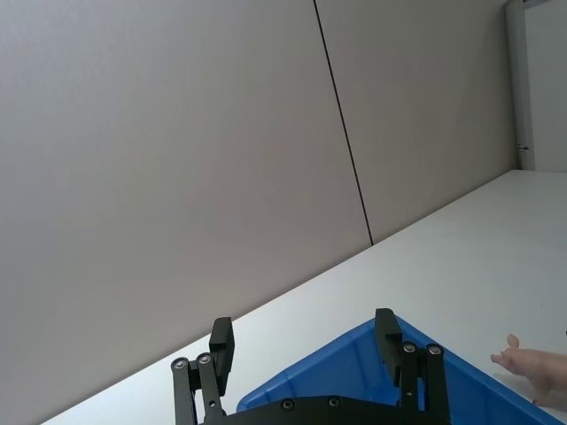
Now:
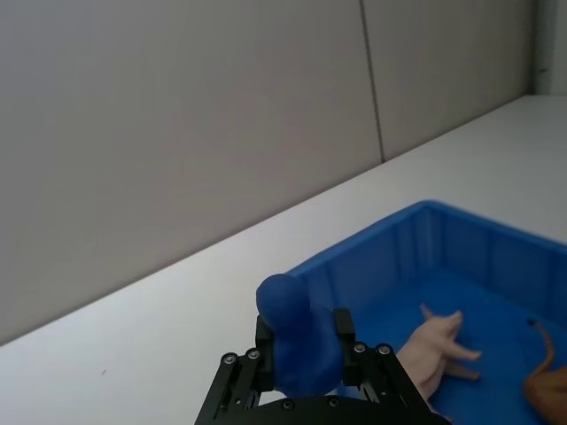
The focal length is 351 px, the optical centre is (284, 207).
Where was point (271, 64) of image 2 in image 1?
[259, 169]
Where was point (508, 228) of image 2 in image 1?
[449, 353]
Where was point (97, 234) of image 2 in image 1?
[103, 330]
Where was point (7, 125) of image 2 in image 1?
[30, 244]
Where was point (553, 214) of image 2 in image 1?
[518, 315]
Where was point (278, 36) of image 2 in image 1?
[265, 145]
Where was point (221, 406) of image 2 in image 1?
on the gripper
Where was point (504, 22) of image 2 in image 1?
[482, 108]
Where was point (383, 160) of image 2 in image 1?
[372, 243]
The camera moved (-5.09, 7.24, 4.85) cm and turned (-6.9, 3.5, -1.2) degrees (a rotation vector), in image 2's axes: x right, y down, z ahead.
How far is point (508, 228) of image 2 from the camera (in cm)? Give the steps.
Match in image 1: (449, 353)
Lens distortion: small
Corrected for the turn = (449, 353) rotated by (6.9, -3.5, 1.2) degrees = (415, 306)
Parallax in x = 415 − 508 = -93 px
Pixels from centre = 415 − 284 = 131 px
Depth = (focal length × move right − pixels from centre × move ahead) ÷ parallax = (351 × (-5.09) − 131 × 4.85) ÷ (-93) = (-1786.59 − 635.35) ÷ (-93) = -2421.94 ÷ (-93) = 26.0 cm
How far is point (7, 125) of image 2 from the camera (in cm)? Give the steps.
Match in image 1: (30, 244)
Lens distortion: small
Corrected for the turn = (30, 244) rotated by (6.9, -3.5, 1.2) degrees = (-3, 197)
Parallax in y = 197 − 125 = 72 px
Pixels from centre = 197 − 207 = -10 px
Depth = (focal length × move down − pixels from centre × move ahead) ÷ parallax = (351 × 7.24 − (-10) × 4.85) ÷ 72 = (2541.24 − (-48.5)) ÷ 72 = 2589.74 ÷ 72 = 36.0 cm
